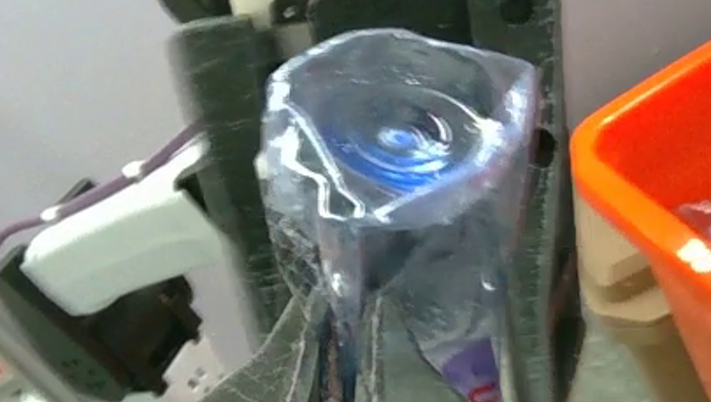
[request] Figure out the depth difference between the surface at (x=51, y=243) and the closer surface at (x=220, y=23)
(in centimeters)
[reply] 27.2 cm
[request] Find the distance between the surface at (x=79, y=23) and the camera. (in centimeters)
[reply] 75.6 cm
[request] Could you check which is nearer to the camera, the surface at (x=146, y=118) or the surface at (x=685, y=69)?
[reply] The surface at (x=685, y=69)
[request] What distance is the surface at (x=86, y=301) from the camera at? (in centimeters)
[reply] 47.4 cm
